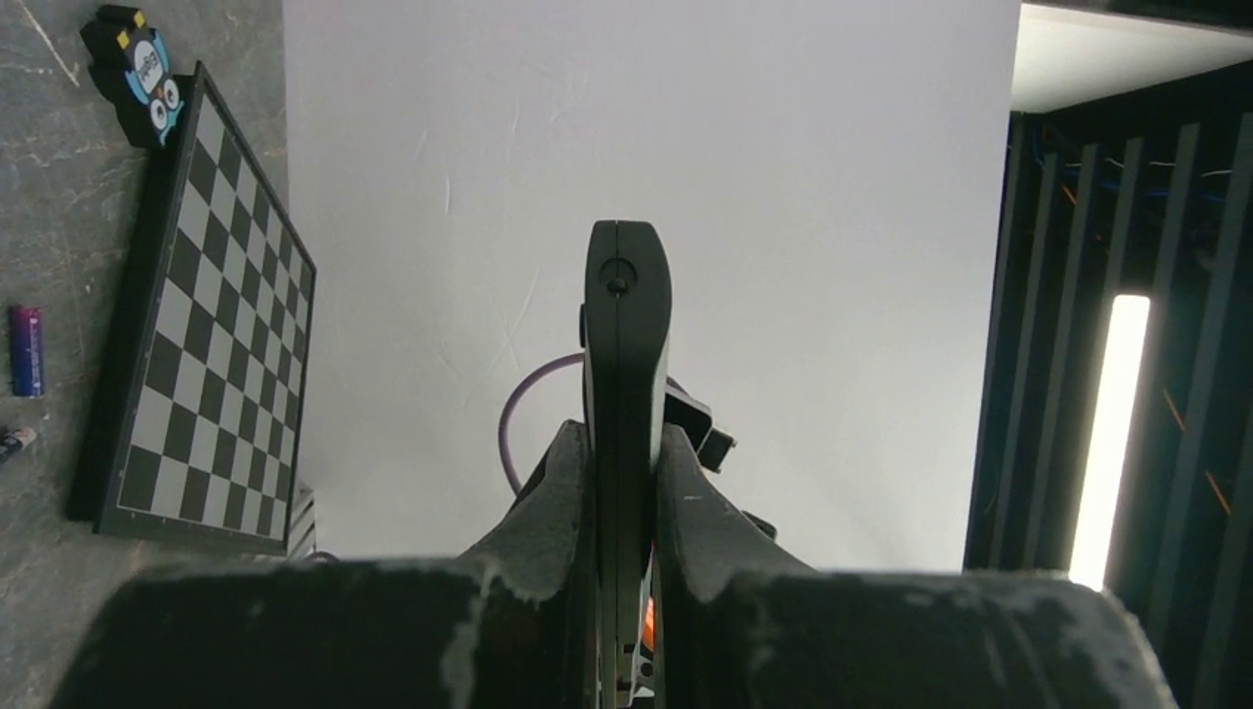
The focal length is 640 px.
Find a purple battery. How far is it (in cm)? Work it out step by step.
Location: (24, 316)
Edges: (25, 307), (29, 395)
Apparent span = sqrt((29 - 25)^2 + (395 - 307)^2) = 88 px
Actual span ≈ 4.3 cm
Depth = focal length * actual span / apparent span = 640 * 4.3 / 88 = 31.3 cm
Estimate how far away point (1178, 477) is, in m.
1.779
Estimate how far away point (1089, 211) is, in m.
2.010
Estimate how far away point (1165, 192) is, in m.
1.877
